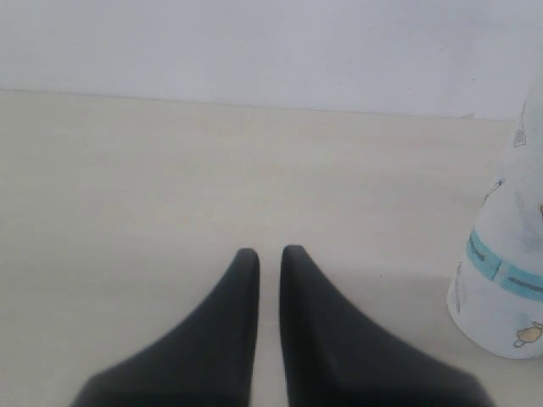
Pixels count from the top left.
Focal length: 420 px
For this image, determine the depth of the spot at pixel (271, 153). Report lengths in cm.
56.0 centimetres
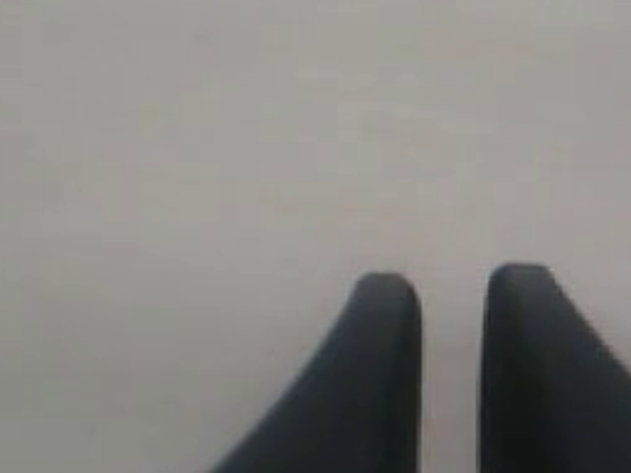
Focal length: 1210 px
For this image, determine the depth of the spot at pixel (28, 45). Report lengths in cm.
51.5 centimetres
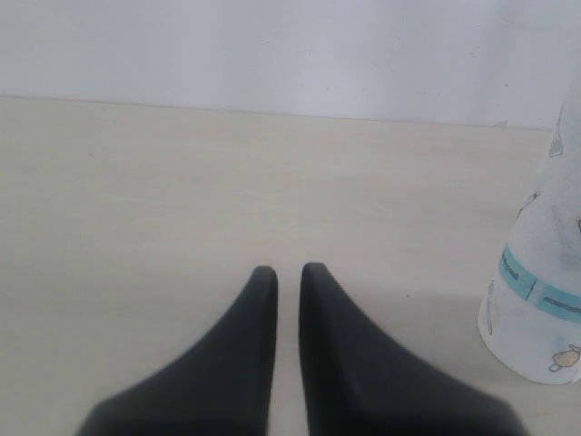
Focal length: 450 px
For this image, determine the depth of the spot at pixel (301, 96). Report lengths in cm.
67.9 centimetres
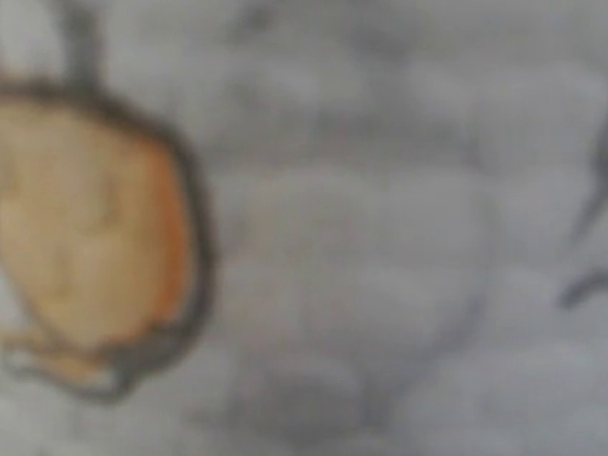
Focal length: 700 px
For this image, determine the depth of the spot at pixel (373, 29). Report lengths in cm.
4.5 centimetres
